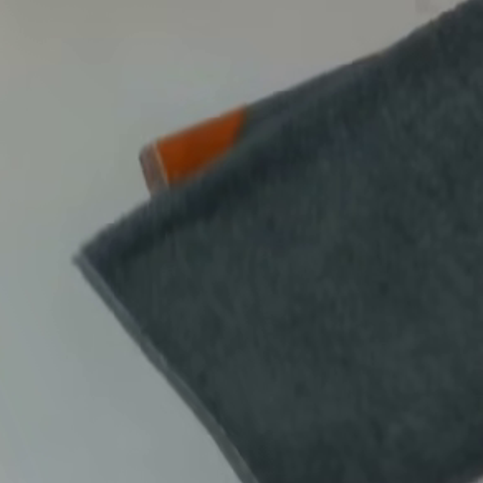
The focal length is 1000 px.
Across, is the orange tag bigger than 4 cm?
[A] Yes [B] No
B

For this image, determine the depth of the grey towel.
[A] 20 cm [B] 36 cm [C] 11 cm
B

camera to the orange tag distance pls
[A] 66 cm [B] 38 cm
B

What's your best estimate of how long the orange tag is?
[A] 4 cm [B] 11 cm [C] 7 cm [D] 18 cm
A

